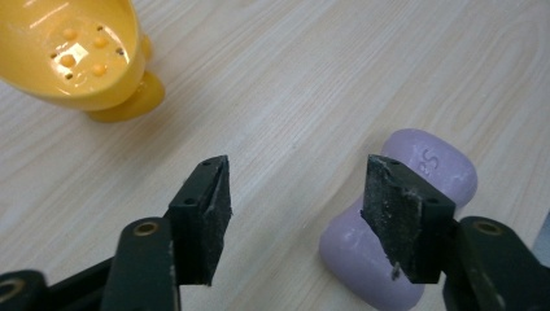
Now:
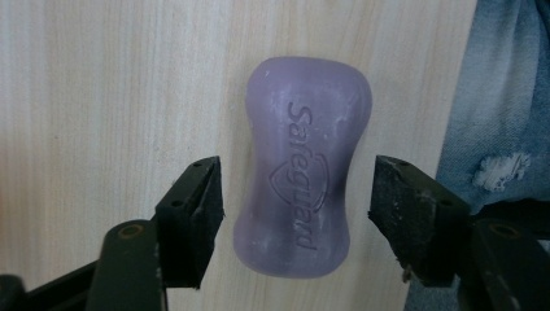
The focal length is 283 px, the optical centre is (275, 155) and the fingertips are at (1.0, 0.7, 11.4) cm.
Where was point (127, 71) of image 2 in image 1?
[307, 97]
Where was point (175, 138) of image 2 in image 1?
[311, 147]
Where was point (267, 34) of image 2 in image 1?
[406, 124]
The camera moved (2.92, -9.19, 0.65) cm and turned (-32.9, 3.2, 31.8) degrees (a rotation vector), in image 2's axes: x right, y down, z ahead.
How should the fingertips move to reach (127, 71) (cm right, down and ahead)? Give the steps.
In image 1: (307, 97)
Lens distortion: small
With the camera's turn undone = (307, 97) rotated by (32.9, -3.2, -31.8) degrees = (195, -120)
Disparity in y = -120 - 71 = -191 px
Pixels from centre = -120 - 155 = -275 px
Depth = (focal length * move down - pixels from centre * move ahead) / disparity = (283 * (-9.19) - (-275) * 0.65) / (-191) = (-2600.77 - (-178.75)) / (-191) = -2422.02 / (-191) = 12.7 cm
Right of the camera = (x - centre x) * depth / focal length = (127 - 275) * 12.7 / 283 = -6.6 cm
Down from the camera = (y - centre y) * depth / focal length = (71 - 155) * 12.7 / 283 = -3.8 cm
From the fingertips = (right, down, depth) - fingertips = (-6.6, -3.8, 12.7) - (1.0, 0.7, 11.4) = (-7.6, -4.5, 1.3) cm
Between the fingers? no
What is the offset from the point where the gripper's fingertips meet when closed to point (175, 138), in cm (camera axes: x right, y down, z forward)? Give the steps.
In image 1: (311, 147)
Lens distortion: small
With the camera's turn undone = (311, 147) rotated by (32.9, -3.2, -31.8) degrees = (238, -48)
Disparity in y = -48 - 138 = -186 px
Pixels from centre = -48 - 155 = -203 px
Depth = (focal length * move down - pixels from centre * move ahead) / disparity = (283 * (-9.19) - (-203) * 0.65) / (-186) = (-2600.77 - (-131.95)) / (-186) = -2468.82 / (-186) = 13.3 cm
Right of the camera = (x - centre x) * depth / focal length = (175 - 275) * 13.3 / 283 = -4.7 cm
Down from the camera = (y - centre y) * depth / focal length = (138 - 155) * 13.3 / 283 = -0.8 cm
From the fingertips = (right, down, depth) - fingertips = (-4.7, -0.8, 13.3) - (1.0, 0.7, 11.4) = (-5.7, -1.5, 1.9) cm
Between the fingers? no
